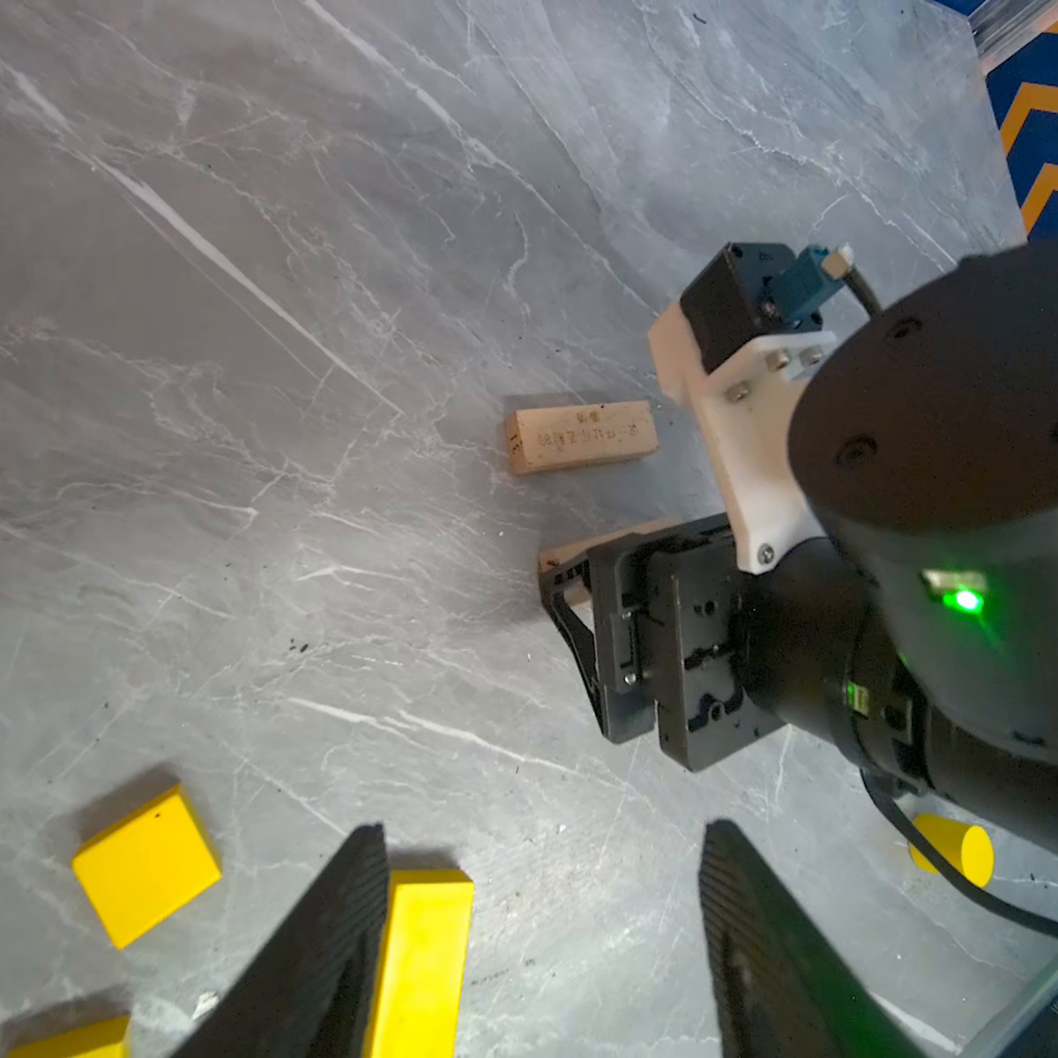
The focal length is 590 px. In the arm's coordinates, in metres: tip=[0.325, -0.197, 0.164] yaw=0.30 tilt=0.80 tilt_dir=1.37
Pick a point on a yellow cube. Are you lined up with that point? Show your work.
Yellow cube: pixel (147, 865)
Where the gripper would land if lowered vertically: (361, 741)
Offset right in the picture ≈ -0.065 m
Offset up in the picture ≈ -0.029 m
Picture right, in the arm's axes = (cos(yaw), sin(yaw)) = (cos(0.30), sin(0.30)) = (0.955, 0.296)
Picture up, in the arm's axes = (-sin(yaw), cos(yaw)) = (-0.296, 0.955)
Move = offset right · picture right + offset up · picture up = -0.065 · (0.955, 0.296) + (-0.029) · (-0.296, 0.955) = (-0.053, -0.047) m
Goal = tip + move = (0.325, -0.197) + (-0.053, -0.047) = (0.272, -0.244) m
Distance to move = √((-0.053)² + (-0.047)²) = 0.071 m
Lined up (within 0.02 m)? 0.071 ≥ 0.02, so no
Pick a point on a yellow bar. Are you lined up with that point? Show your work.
Yellow bar: pixel (423, 957)
Where the gripper would land if lowered vertically: (361, 741)
Offset right in the picture ≈ 0.024 m
Offset up in the picture ≈ -0.069 m
Picture right, in the arm's axes = (cos(yaw), sin(yaw)) = (cos(0.30), sin(0.30)) = (0.955, 0.296)
Picture up, in the arm's axes = (-sin(yaw), cos(yaw)) = (-0.296, 0.955)
Move = offset right · picture right + offset up · picture up = 0.024 · (0.955, 0.296) + (-0.069) · (-0.296, 0.955) = (0.043, -0.059) m
Goal = tip + move = (0.325, -0.197) + (0.043, -0.059) = (0.368, -0.256) m
Distance to move = √(0.043² + (-0.059)²) = 0.073 m
Lined up (within 0.02 m)? 0.073 ≥ 0.02, so no
